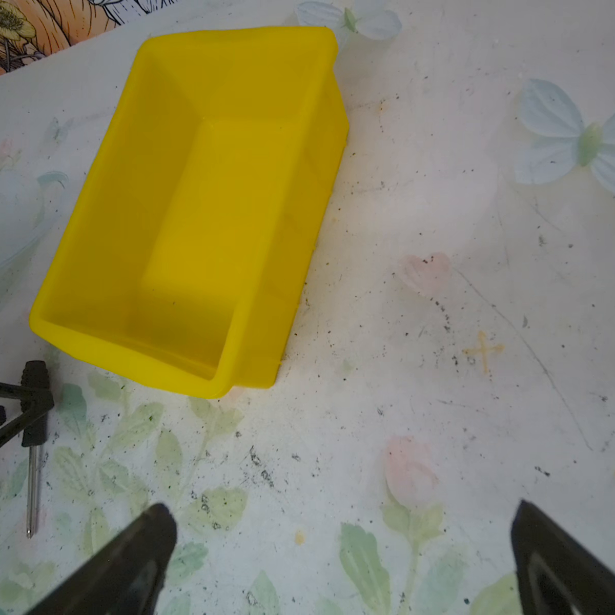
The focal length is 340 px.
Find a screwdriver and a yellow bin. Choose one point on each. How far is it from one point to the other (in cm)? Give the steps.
Screwdriver: at (34, 376), depth ≈ 31.9 cm
Yellow bin: at (170, 291), depth ≈ 31.2 cm
Offset in the image plane ≈ 15.0 cm
Depth offset = 31.9 - 31.2 = 0.7 cm
Straight-line distance = sqrt(offset in the image plane^2 + depth offset^2) = sqrt(15.0^2 + 0.7^2) = 15.0 cm
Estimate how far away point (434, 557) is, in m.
0.212
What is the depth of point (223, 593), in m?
0.244
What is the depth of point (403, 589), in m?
0.214
